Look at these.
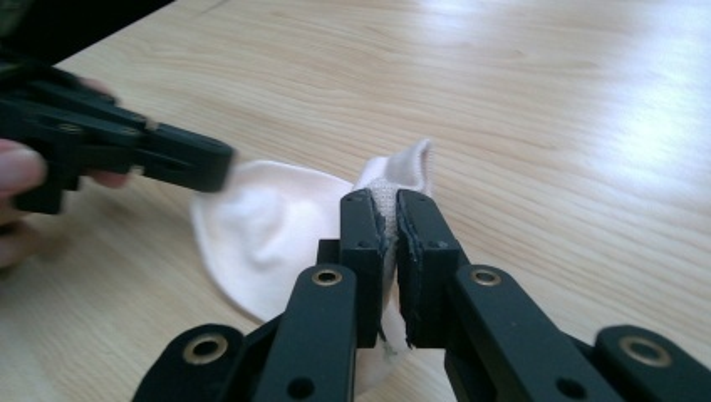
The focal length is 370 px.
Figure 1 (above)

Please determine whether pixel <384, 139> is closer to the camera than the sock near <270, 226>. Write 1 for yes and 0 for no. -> 0
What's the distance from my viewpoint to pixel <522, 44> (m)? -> The depth is 0.279 metres.
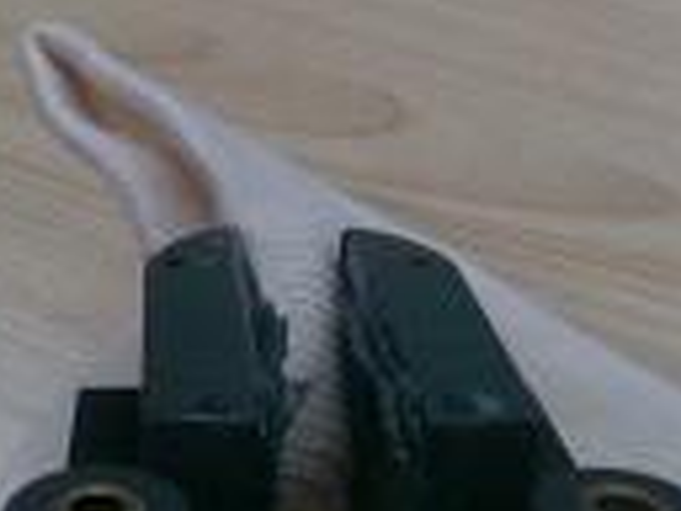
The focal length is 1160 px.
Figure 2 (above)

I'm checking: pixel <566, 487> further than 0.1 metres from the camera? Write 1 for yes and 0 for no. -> 0
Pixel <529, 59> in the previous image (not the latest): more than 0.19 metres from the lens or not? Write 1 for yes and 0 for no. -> 1
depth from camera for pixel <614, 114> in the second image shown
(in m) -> I'd estimate 0.216 metres.
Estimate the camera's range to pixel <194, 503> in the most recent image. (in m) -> It's about 0.075 metres away.
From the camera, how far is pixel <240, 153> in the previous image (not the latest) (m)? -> Around 0.240 metres.
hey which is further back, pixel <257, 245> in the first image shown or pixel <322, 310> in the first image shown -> Pixel <257, 245> in the first image shown, it's more distant.
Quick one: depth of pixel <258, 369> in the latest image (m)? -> The depth is 0.081 metres.
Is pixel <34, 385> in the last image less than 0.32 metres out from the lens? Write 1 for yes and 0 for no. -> 1
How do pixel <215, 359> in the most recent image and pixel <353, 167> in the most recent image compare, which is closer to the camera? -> Pixel <215, 359> in the most recent image is closest.
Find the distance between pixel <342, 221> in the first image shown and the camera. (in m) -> Maybe 0.085 metres.
